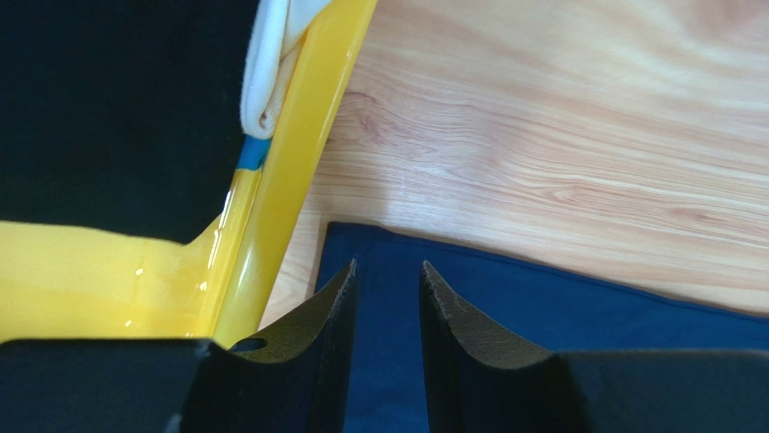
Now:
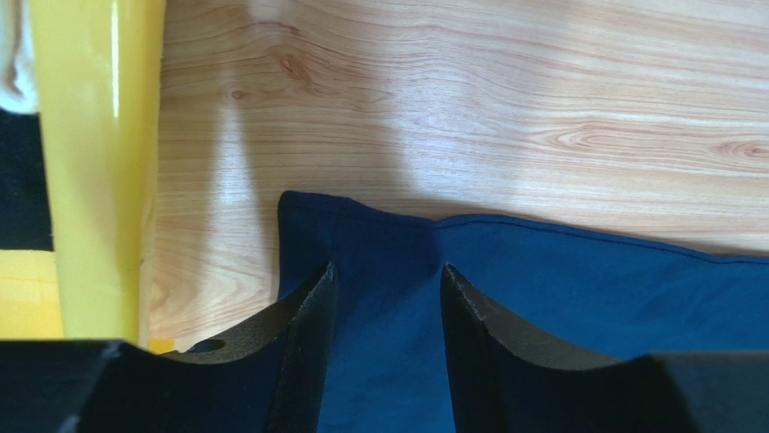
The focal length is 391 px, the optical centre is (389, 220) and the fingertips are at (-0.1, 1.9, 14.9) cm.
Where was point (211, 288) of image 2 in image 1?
[271, 290]
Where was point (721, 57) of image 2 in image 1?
[671, 145]
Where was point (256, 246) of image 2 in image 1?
[310, 256]
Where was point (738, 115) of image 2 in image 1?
[686, 188]
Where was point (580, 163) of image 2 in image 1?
[569, 214]
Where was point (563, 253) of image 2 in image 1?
[554, 287]
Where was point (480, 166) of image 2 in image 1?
[493, 210]
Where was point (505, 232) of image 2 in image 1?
[505, 268]
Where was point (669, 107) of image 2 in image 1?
[635, 177]
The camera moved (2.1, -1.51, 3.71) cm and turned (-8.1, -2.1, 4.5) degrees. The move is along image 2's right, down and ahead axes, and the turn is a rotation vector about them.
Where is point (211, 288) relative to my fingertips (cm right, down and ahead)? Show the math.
Same point in image 1: (271, 290)
Lens distortion: small
Corrected for the turn = (271, 290) rotated by (8.1, 2.1, -4.5) degrees = (292, 242)
Shift in x = 292 - 211 = 81 px
Pixels from centre = 292 - 389 = -97 px
Depth = (focal length · move right - pixels from centre · move ahead) / shift = (391 · 2.1 - (-97) · 3.71) / 81 = (821.1 - (-359.87)) / 81 = 1180.97 / 81 = 14.6 cm
Right of the camera = (x - centre x) · depth / focal length = (211 - 389) · 14.6 / 391 = -6.6 cm
Down from the camera = (y - centre y) · depth / focal length = (288 - 220) · 14.6 / 391 = 2.5 cm
From the fingertips = (right, down, depth) - fingertips = (-6.6, 2.5, 14.6) - (-0.1, 1.9, 14.9) = (-6.5, 0.6, -0.3) cm
Between the fingers? no
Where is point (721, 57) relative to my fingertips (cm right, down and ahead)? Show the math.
Same point in image 1: (671, 145)
Lens distortion: small
Corrected for the turn = (671, 145) rotated by (8.1, 2.1, -4.5) degrees = (697, 58)
Shift in x = 697 - 721 = -24 px
Pixels from centre = 697 - 389 = 308 px
Depth = (focal length · move right - pixels from centre · move ahead) / shift = (391 · 2.1 - 308 · 3.71) / (-24) = (821.1 - 1142.68) / (-24) = -321.58 / (-24) = 13.4 cm
Right of the camera = (x - centre x) · depth / focal length = (721 - 389) · 13.4 / 391 = 11.4 cm
Down from the camera = (y - centre y) · depth / focal length = (57 - 220) · 13.4 / 391 = -5.6 cm
From the fingertips = (right, down, depth) - fingertips = (11.4, -5.6, 13.4) - (-0.1, 1.9, 14.9) = (11.5, -7.5, -1.5) cm
Between the fingers? no
